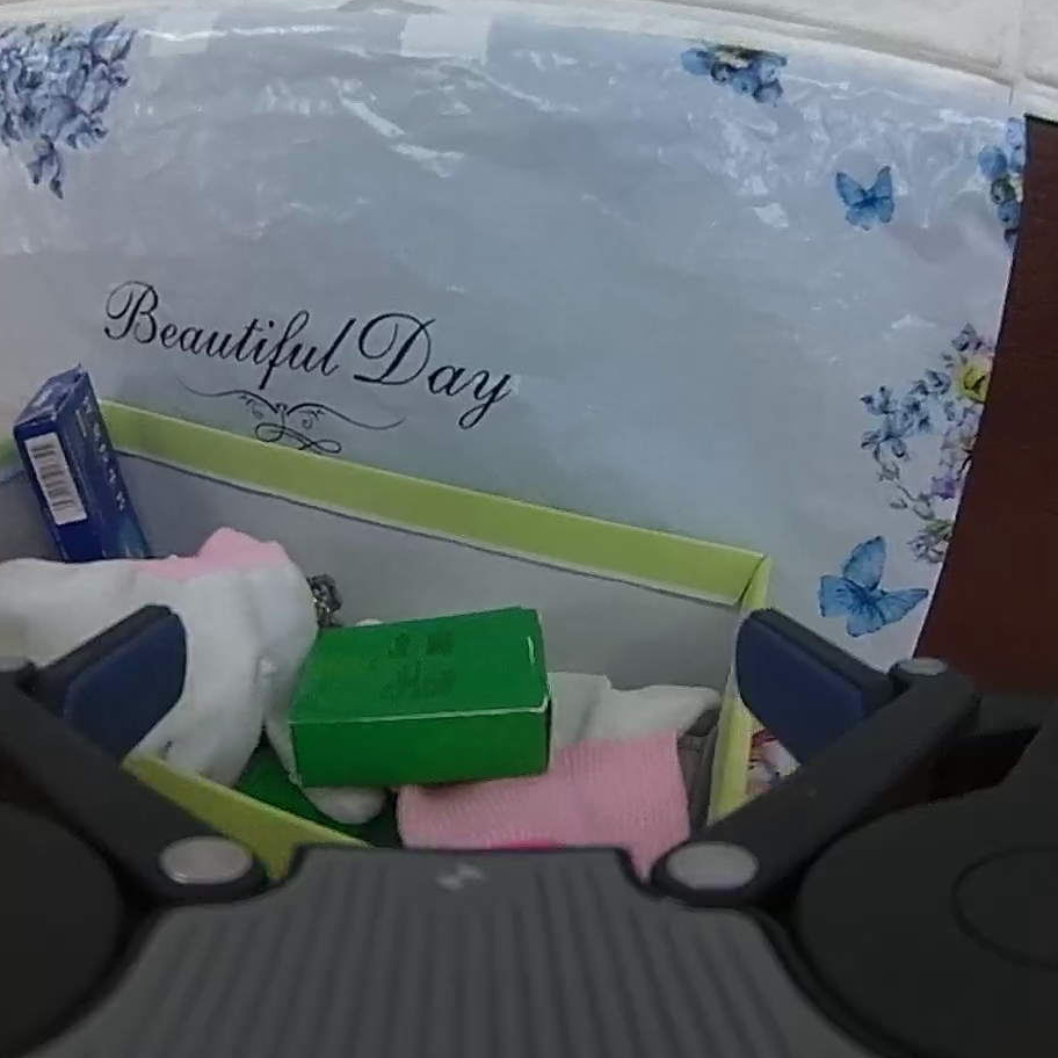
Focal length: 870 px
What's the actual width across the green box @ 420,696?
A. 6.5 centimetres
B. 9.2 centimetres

A

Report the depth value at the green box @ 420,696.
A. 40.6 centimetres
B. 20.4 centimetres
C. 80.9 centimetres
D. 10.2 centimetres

B

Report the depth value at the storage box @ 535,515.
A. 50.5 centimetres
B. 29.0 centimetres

B

